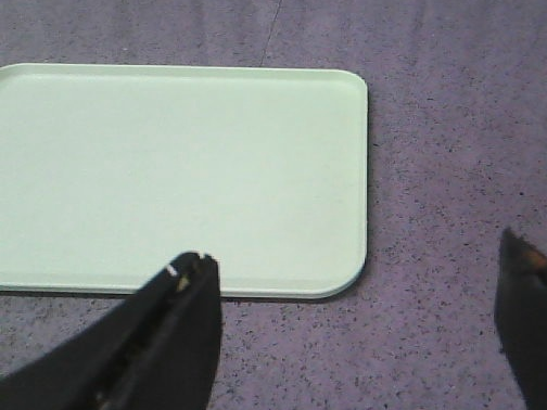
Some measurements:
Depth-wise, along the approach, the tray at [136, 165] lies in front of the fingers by 29.9 centimeters.
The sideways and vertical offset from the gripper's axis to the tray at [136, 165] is 17.3 centimeters to the left and 10.1 centimeters down.
